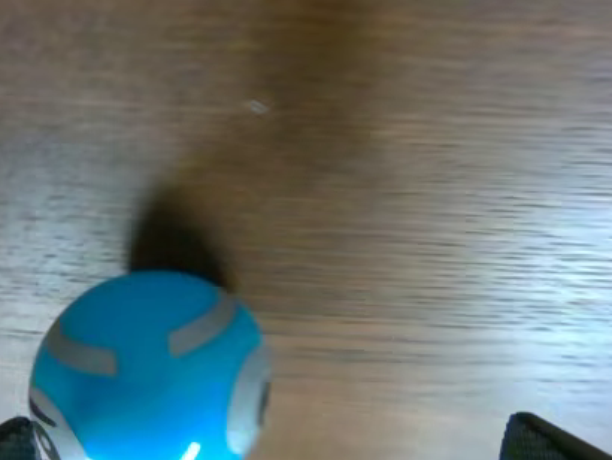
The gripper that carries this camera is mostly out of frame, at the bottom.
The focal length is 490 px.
Relative to the end effector, the blue toy located at (150, 380) falls on the left.
Looking down the gripper's axis, the fingertips are behind the blue toy located at (150, 380) by 1 cm.
